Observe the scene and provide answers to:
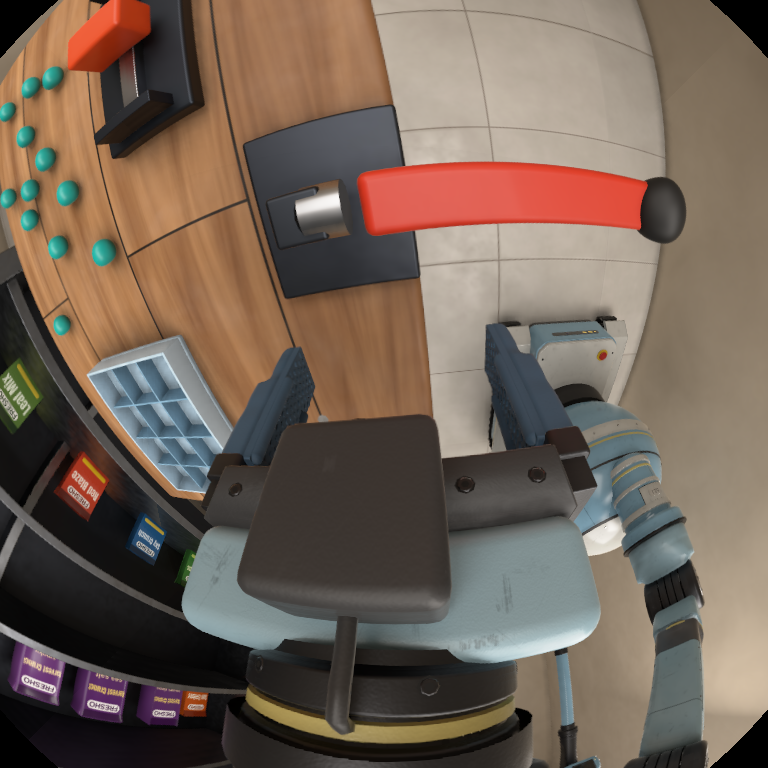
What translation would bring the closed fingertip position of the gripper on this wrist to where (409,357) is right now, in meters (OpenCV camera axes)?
(0.016, -0.008, 0.092)

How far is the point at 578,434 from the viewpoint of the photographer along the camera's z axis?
7.9 centimetres

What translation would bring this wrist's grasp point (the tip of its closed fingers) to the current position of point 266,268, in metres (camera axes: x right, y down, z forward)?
(-0.093, -0.072, 0.047)

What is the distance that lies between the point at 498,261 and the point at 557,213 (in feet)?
3.097

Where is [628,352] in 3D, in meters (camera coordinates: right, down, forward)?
(1.139, -0.147, 1.088)

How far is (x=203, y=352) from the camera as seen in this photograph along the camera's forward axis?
25.3 cm

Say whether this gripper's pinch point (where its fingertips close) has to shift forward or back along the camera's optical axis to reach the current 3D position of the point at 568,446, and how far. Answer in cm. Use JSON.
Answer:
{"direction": "back", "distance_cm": 8.1}

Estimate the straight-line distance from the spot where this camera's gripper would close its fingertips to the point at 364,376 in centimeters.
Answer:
10.9

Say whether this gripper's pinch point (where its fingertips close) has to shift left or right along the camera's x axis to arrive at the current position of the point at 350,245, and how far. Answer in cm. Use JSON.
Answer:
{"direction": "left", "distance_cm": 2.7}

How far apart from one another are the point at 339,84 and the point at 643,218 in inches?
7.42

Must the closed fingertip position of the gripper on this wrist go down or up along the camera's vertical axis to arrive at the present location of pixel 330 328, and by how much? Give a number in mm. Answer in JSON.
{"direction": "up", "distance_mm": 30}

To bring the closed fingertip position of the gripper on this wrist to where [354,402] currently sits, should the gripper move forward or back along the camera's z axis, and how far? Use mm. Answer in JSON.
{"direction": "forward", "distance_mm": 125}

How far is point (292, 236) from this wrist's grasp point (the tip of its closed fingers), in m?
0.079

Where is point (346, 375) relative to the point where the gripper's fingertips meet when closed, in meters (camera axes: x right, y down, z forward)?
(-0.038, 0.007, 0.106)

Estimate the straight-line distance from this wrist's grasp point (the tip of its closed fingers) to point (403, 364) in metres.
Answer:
0.097

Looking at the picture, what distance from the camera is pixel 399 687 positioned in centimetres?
3.0

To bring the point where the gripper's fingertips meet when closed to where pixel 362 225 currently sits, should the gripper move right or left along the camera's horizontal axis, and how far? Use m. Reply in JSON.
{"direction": "left", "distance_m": 0.019}

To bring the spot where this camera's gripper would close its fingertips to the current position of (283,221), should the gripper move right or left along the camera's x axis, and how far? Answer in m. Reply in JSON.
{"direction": "left", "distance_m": 0.047}

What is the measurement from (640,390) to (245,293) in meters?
1.583

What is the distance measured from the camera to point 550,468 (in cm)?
6.4
